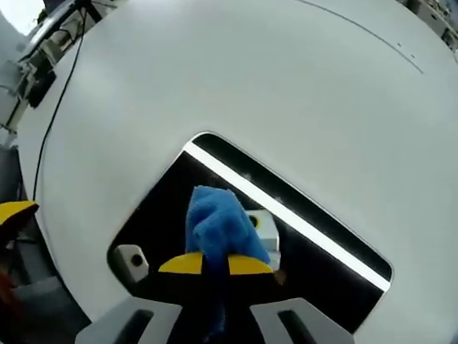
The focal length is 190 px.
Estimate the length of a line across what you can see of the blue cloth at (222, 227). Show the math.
True size ≈ 4.1 cm
Opposite edges: (186, 227), (253, 227)
Size in pixels = 253 - 186 = 67 px
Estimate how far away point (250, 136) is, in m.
0.156
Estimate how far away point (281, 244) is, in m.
0.123
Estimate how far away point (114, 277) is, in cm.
14.6
